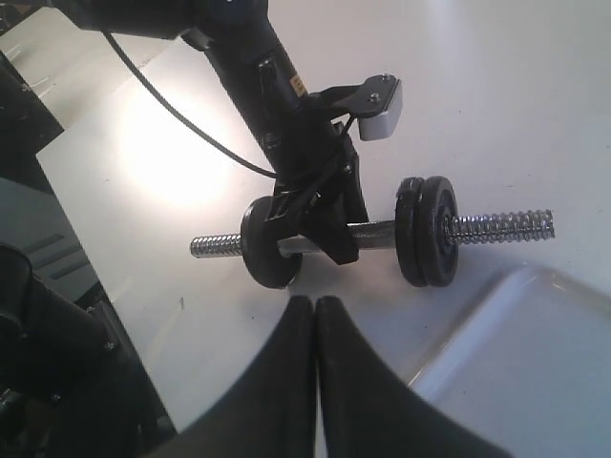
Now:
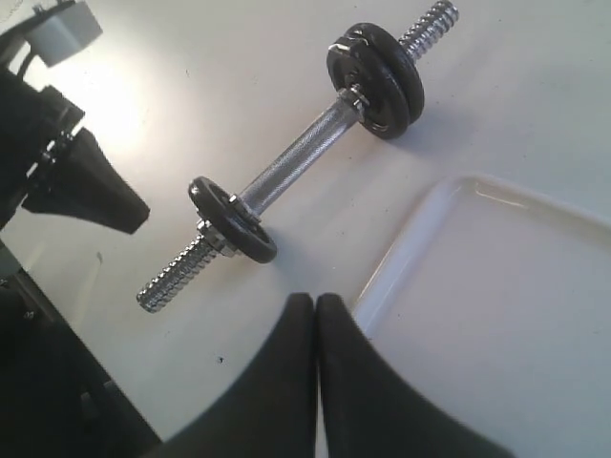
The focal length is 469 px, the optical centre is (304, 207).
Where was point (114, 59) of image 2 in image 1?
[223, 124]
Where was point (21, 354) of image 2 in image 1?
[93, 382]
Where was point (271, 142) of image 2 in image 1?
hidden
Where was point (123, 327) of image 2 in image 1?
[193, 376]
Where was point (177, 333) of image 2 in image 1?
hidden
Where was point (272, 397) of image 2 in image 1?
on the gripper
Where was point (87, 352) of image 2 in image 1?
[154, 394]
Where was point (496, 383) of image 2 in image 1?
out of view
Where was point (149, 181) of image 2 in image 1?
hidden
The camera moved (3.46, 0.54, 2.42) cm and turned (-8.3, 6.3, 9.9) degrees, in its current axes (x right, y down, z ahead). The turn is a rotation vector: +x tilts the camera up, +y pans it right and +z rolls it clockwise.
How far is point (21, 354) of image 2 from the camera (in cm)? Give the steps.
Match in image 1: (93, 382)
Lens distortion: small
Corrected for the turn = (93, 382) rotated by (8.3, -6.3, -9.9) degrees = (68, 353)
Shift in x = 68 - 21 = 47 px
Pixels from centre = 68 - 304 = -236 px
Depth = (focal length · move right - pixels from centre · move ahead) / shift = (469 · 3.46 - (-236) · 2.42) / 47 = (1622.74 - (-571.12)) / 47 = 2193.86 / 47 = 46.7 cm
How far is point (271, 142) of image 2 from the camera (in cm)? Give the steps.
Match in image 1: hidden, so can't triangulate
Depth ≈ 48.1 cm
